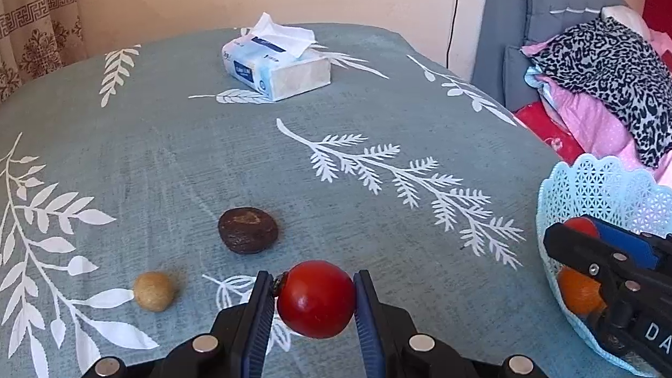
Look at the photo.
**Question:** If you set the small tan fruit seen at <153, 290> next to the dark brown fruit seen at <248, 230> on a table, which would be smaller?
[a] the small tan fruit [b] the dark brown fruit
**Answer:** a

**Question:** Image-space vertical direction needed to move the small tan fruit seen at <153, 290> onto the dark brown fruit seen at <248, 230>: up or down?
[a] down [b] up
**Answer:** b

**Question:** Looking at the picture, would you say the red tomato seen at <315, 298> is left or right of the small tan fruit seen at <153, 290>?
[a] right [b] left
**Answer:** a

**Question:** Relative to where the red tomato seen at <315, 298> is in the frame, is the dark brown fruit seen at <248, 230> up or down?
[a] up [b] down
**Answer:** a

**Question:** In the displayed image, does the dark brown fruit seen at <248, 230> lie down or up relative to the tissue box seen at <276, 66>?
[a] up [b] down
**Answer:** b

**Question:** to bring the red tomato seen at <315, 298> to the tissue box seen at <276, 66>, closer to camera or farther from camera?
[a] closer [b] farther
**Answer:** b

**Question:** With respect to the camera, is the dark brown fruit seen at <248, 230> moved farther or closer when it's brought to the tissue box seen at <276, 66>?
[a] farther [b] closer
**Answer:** a

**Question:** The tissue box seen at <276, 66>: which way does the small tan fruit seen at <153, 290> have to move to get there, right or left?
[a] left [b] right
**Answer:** b

